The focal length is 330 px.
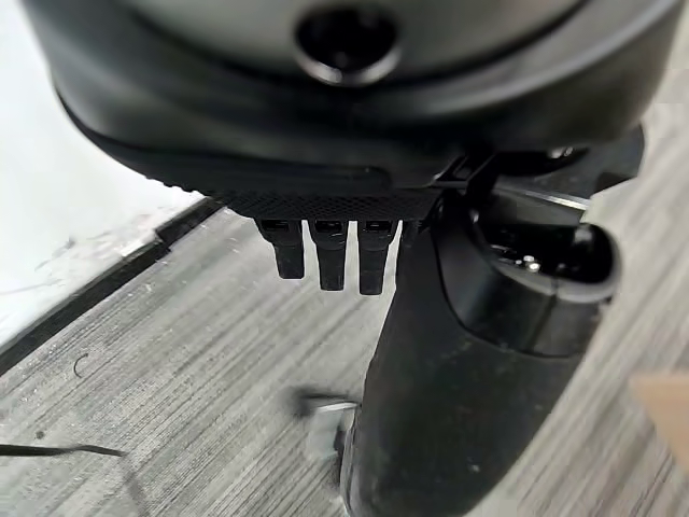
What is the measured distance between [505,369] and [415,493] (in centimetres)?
4.7

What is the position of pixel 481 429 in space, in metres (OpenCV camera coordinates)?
(0.026, 0.033, 0.069)

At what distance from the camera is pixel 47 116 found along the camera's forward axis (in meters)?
0.189

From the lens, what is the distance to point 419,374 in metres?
0.070

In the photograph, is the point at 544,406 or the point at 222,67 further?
the point at 544,406

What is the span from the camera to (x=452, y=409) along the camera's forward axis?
0.069 meters

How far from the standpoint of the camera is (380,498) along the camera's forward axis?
9.1 centimetres

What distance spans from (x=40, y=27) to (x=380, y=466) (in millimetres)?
111

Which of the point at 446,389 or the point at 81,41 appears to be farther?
the point at 446,389

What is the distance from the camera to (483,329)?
0.058 metres

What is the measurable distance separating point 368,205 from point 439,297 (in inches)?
1.25

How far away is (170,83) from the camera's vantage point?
0.155 feet

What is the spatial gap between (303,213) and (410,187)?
0.030 m

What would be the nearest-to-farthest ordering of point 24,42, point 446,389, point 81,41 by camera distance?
point 81,41, point 446,389, point 24,42

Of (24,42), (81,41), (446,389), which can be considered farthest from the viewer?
(24,42)

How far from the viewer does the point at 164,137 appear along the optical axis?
55mm

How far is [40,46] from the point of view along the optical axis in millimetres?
51

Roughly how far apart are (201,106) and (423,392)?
0.219 feet

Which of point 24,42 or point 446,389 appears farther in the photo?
point 24,42

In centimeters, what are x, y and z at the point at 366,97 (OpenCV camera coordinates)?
(0.1, -2.5, 4.7)

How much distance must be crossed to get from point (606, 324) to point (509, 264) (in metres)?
0.485

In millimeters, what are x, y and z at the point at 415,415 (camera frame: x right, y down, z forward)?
(13, 33, 74)

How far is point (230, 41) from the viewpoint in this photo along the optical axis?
4.5cm
